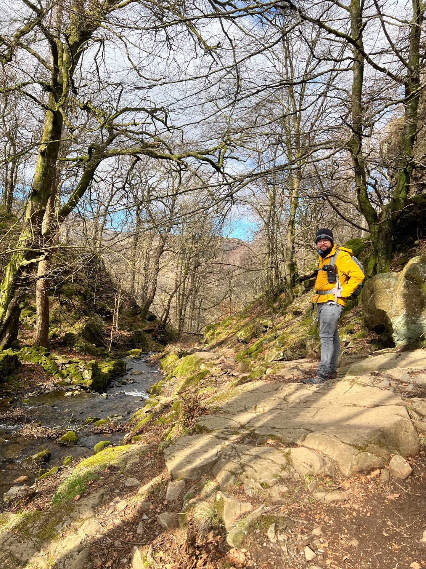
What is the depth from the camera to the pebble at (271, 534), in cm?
201.4
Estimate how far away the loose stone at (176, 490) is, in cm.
277.5
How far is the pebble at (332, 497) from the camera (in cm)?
230.7
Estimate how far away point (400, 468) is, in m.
2.49
